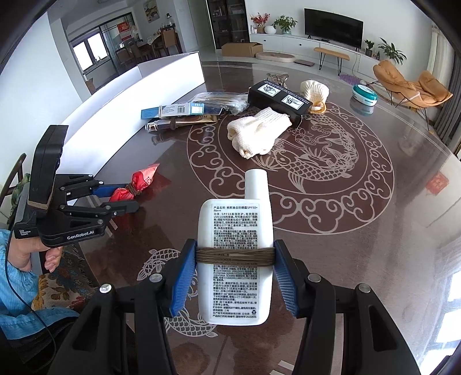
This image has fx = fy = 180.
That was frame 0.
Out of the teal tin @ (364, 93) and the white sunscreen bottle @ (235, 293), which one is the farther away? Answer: teal tin
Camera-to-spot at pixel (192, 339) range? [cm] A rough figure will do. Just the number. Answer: 13
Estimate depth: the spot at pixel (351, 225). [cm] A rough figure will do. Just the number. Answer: 17
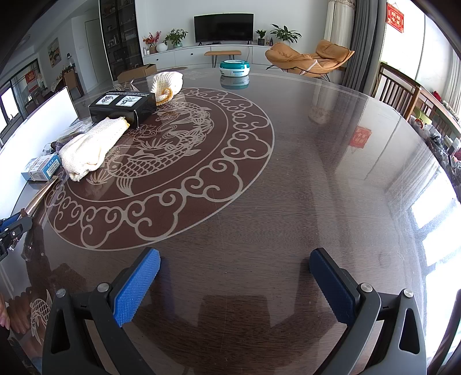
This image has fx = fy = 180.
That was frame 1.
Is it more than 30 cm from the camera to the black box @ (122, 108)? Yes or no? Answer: no
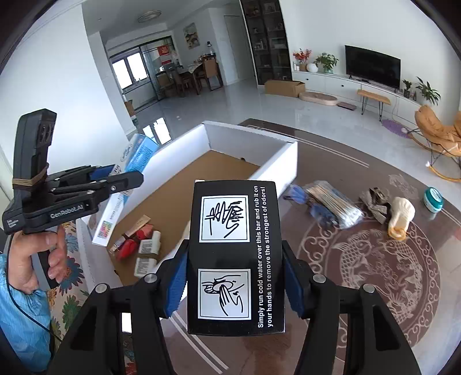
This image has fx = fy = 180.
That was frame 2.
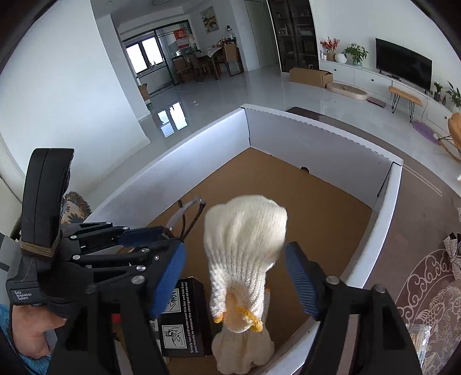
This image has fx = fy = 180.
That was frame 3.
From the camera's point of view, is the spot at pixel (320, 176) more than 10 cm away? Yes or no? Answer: yes
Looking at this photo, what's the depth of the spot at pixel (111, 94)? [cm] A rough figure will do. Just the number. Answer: 119
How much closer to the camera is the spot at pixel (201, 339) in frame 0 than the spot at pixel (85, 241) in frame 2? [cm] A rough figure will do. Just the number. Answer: 26
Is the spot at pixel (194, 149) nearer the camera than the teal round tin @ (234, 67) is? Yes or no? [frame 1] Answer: yes
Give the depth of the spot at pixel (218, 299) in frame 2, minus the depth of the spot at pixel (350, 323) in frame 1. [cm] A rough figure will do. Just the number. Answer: 4
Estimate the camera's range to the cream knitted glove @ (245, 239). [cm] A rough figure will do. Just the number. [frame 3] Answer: 12
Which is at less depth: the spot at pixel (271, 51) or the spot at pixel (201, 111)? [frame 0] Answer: spot at pixel (201, 111)
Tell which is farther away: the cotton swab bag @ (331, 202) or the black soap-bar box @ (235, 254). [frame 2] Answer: cotton swab bag
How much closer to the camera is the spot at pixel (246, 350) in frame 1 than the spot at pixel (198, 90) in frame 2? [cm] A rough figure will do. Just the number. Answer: 359
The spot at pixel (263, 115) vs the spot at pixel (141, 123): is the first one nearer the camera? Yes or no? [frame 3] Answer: yes
